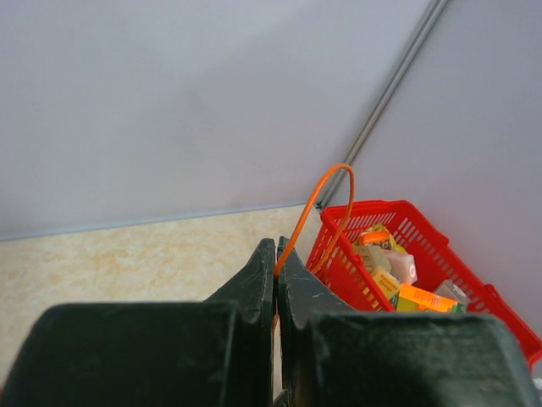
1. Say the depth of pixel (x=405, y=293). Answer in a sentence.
The depth is 77.2cm.
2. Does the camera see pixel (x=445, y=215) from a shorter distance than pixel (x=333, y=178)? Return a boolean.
True
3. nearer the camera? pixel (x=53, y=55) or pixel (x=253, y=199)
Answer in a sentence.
Pixel (x=53, y=55) is closer to the camera.
